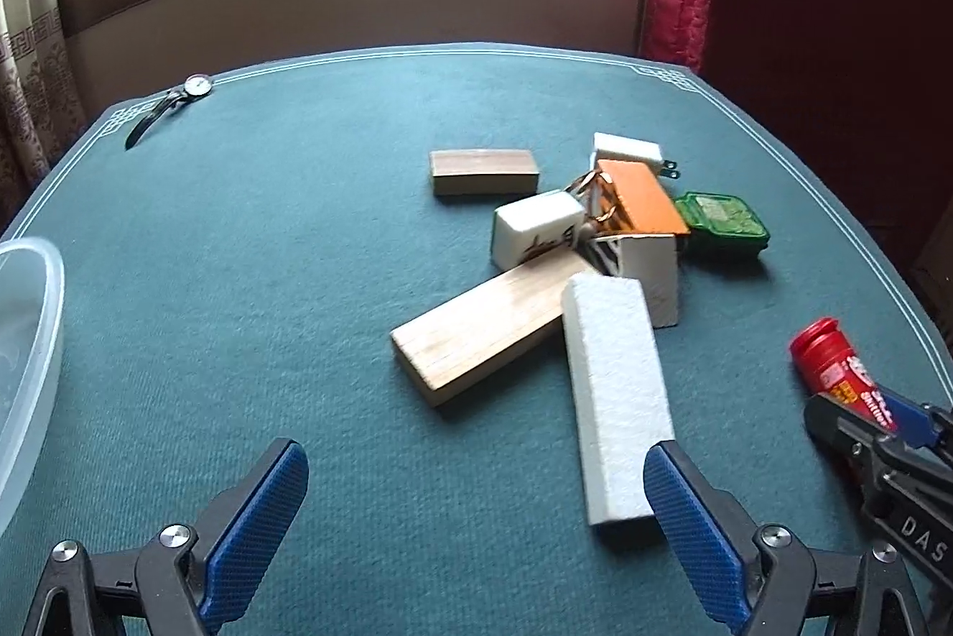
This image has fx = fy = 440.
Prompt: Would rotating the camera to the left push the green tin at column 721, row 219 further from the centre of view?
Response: yes

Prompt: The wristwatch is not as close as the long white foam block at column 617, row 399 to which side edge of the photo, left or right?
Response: right

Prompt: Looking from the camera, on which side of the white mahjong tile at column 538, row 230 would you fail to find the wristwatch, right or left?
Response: right

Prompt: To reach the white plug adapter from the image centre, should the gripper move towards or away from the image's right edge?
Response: towards

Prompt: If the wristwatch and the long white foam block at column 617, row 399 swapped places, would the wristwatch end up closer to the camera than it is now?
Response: yes

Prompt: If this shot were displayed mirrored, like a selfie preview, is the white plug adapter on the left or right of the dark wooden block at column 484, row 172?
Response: left

